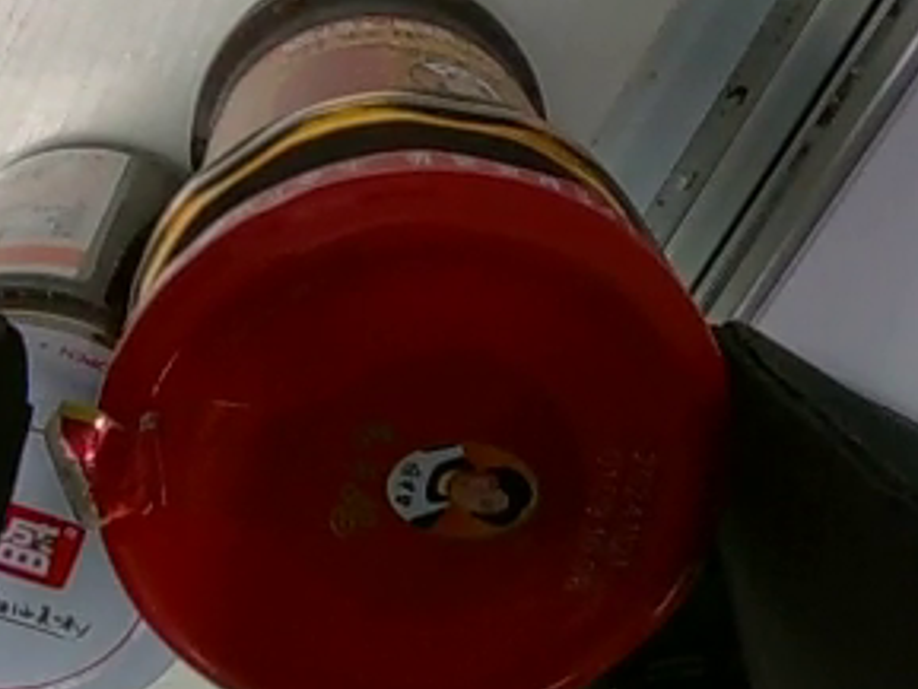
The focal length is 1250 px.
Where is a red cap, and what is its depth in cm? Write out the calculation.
Location: (417, 398)
Opposite edges: (102, 405), (713, 482)
Size in the image = sqrt((713 - 102)^2 + (482 - 405)^2) = 616 px
Actual size ≈ 6.2 cm
Depth = focal length * actual size / size in the image = 1250 * 6.2 / 616 = 12.6 cm
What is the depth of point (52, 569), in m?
0.17
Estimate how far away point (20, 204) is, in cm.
21.7
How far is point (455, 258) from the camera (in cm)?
11.8
